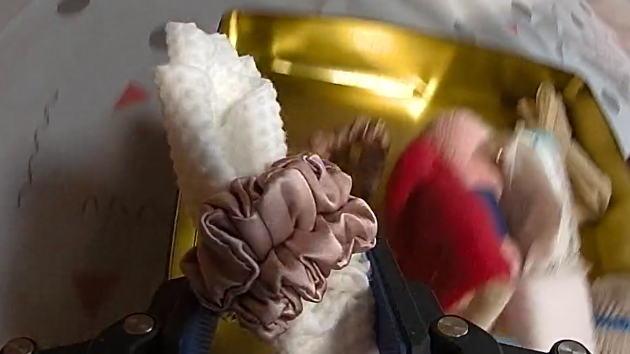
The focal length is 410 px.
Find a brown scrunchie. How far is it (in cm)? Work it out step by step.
Pixel: (268, 248)
Edge pixels: (230, 186), (322, 295)
Apparent span = sqrt((322 - 230)^2 + (295 - 186)^2) = 143 px
True span ≈ 3.3 cm
Distance = focal length * true span / apparent span = 410 * 3.3 / 143 = 9.5 cm
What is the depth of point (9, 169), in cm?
21.2
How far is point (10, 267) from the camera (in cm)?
17.8
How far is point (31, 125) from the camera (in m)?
0.233
